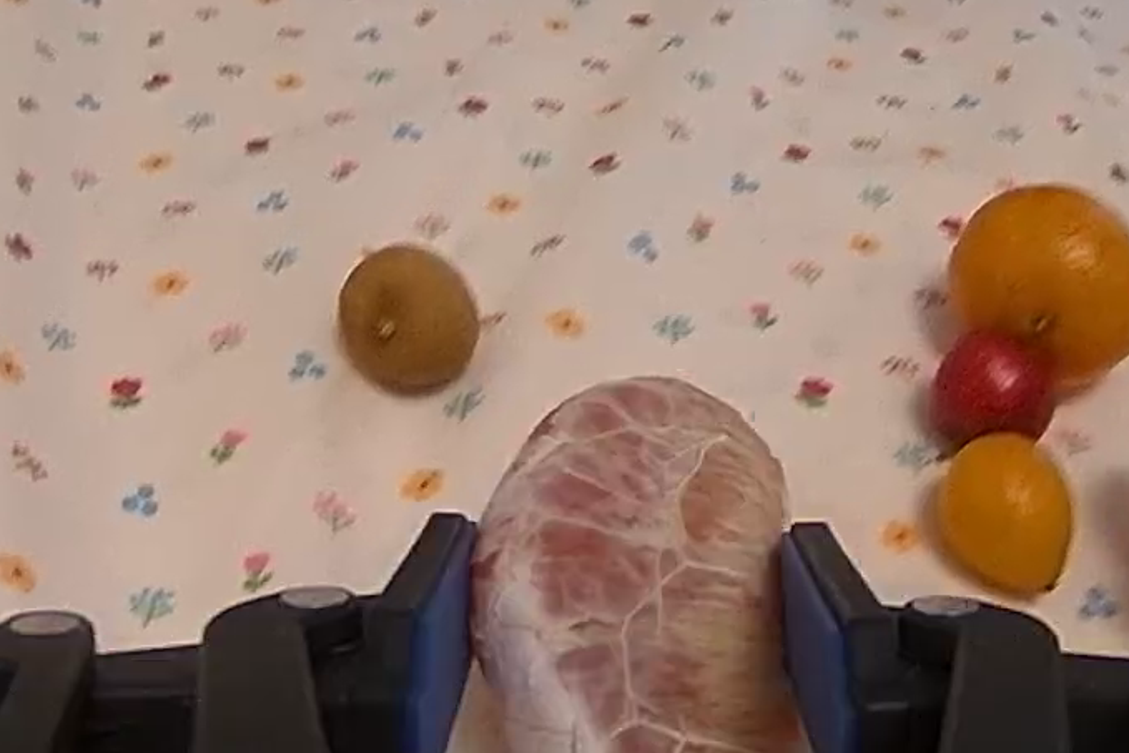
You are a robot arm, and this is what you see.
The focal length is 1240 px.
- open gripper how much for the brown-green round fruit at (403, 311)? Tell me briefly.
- The real-world width of the brown-green round fruit at (403, 311) is close to 2.6 centimetres.
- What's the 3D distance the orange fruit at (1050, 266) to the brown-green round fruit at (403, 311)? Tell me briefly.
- From the orange fruit at (1050, 266) to the brown-green round fruit at (403, 311) it is 12.6 centimetres.
